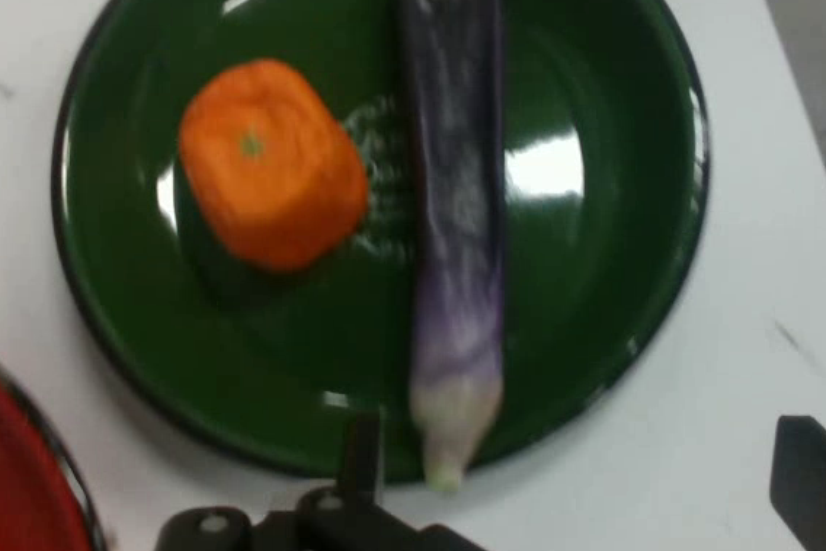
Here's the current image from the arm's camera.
Does nudging the orange fruit located at (x=269, y=167) on its right side, as the camera sees it, move it farther or closer, relative to the eggplant?
(A) farther (B) closer
A
Reading the picture like a line of English text, which of the eggplant or the orange fruit located at (x=269, y=167) would you reach first?
(A) the eggplant (B) the orange fruit
B
Suppose you trimmed away the right half of the picture. Would most of the green plate located at (x=601, y=79) remain?
(A) yes (B) no
B
